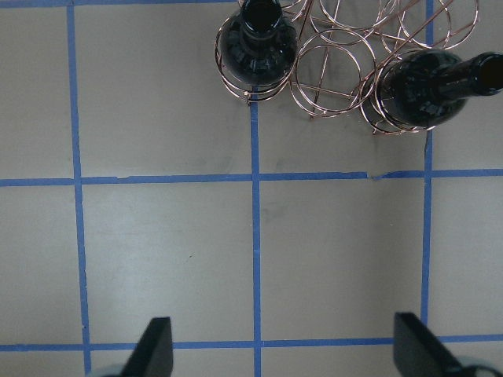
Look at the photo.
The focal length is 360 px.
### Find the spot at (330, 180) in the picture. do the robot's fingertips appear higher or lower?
lower

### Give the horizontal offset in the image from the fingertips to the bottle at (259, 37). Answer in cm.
left by 0.8 cm

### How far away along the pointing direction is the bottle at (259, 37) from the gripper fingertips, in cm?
9.7 cm

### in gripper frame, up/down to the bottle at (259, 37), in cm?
up by 15.2 cm

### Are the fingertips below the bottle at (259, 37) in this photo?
yes

